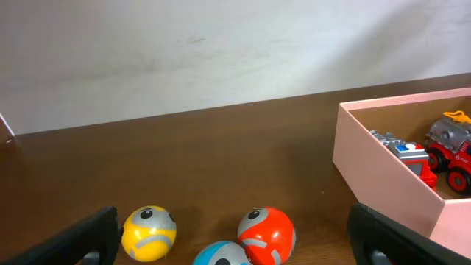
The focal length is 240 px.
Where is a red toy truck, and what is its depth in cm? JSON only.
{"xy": [449, 143], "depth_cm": 30.9}
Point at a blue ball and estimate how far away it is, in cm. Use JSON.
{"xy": [223, 253], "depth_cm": 20.3}
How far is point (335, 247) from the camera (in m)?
0.259
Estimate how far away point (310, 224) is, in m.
0.289
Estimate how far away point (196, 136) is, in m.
0.509
